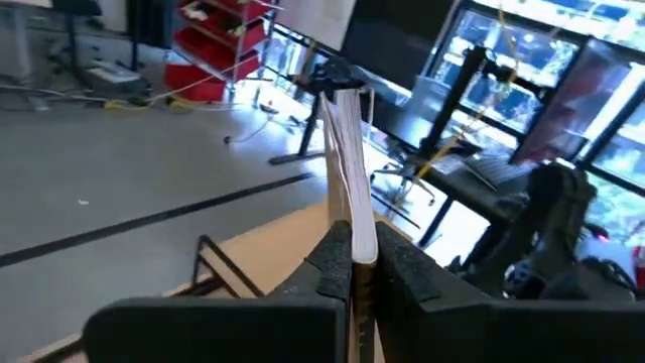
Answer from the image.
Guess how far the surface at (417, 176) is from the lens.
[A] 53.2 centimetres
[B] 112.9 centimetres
B

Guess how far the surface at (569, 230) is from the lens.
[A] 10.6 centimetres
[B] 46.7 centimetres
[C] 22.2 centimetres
B

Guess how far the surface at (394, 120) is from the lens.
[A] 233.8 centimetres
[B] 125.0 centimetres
A

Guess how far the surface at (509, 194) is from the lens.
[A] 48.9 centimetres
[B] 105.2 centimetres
B

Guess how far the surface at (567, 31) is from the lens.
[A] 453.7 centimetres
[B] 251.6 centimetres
B

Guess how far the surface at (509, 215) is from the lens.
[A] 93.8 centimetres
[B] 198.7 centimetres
A

